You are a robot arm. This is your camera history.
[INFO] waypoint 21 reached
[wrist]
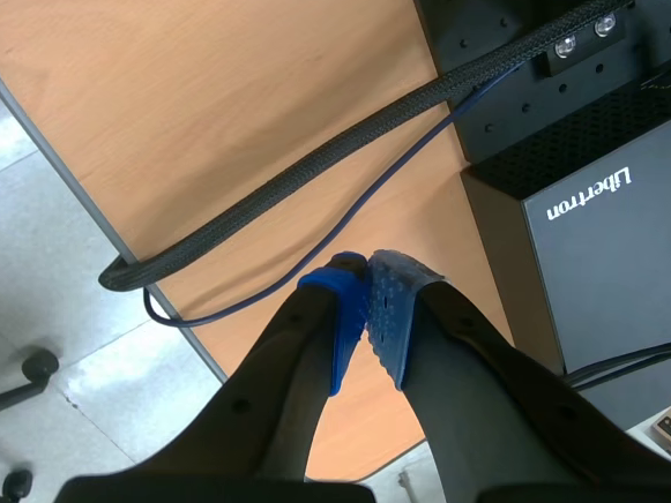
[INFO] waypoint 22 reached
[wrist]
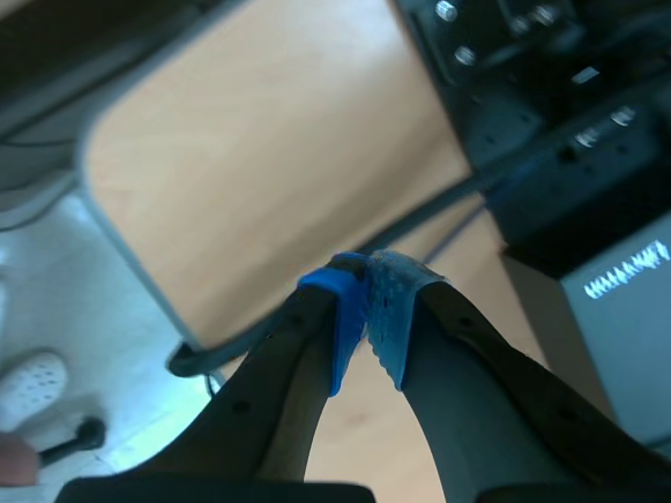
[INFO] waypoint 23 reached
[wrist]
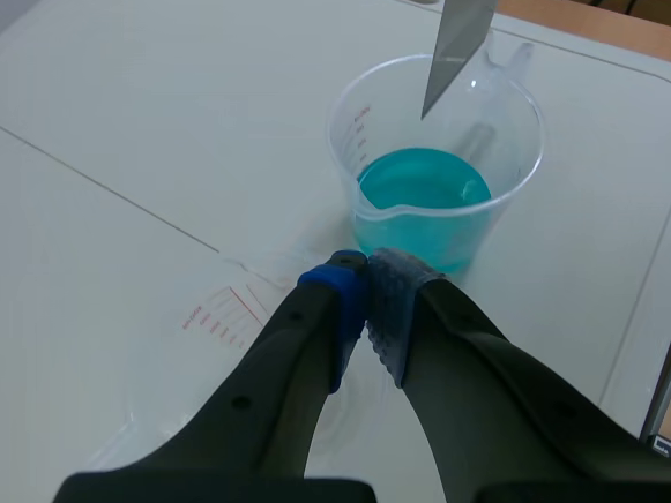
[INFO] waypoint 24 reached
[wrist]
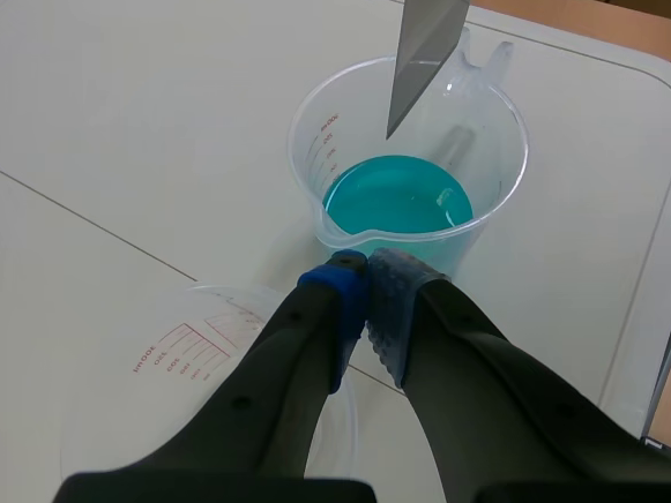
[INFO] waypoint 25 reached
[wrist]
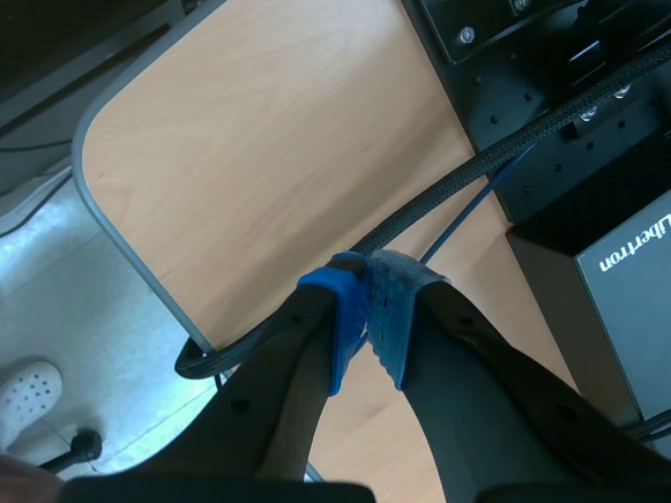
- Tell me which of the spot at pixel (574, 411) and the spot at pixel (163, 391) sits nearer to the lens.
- The spot at pixel (574, 411) is closer.
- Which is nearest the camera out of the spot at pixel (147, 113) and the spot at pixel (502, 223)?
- The nearer one is the spot at pixel (147, 113).
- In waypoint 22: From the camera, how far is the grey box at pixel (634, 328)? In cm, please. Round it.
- Its depth is about 30 centimeters.
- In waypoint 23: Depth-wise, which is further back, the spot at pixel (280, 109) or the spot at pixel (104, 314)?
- I think the spot at pixel (280, 109).
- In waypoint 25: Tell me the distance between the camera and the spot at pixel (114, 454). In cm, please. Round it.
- Roughly 111 centimeters from the viewpoint.
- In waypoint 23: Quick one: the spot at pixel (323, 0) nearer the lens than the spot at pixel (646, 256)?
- No.
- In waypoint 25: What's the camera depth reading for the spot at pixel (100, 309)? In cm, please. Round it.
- 103 centimeters.
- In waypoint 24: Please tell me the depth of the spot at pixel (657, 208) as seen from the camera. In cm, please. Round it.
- Estimated at 27 centimeters.
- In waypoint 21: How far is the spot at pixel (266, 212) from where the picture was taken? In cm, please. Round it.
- I'd estimate 31 centimeters.
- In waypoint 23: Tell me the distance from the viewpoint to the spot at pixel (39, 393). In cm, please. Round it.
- It's about 26 centimeters away.
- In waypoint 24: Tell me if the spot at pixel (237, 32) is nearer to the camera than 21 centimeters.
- No.
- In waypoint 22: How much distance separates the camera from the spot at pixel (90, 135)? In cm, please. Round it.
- The depth is 29 centimeters.
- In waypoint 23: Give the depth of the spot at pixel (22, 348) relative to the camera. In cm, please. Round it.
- The depth is 27 centimeters.
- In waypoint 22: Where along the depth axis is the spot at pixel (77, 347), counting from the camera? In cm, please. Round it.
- Depth: 106 centimeters.
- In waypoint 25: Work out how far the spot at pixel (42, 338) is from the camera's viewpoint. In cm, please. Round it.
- It's about 101 centimeters away.
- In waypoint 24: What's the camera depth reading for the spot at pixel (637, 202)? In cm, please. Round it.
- Close to 27 centimeters.
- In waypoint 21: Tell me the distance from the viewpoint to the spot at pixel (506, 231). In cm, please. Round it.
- Close to 31 centimeters.
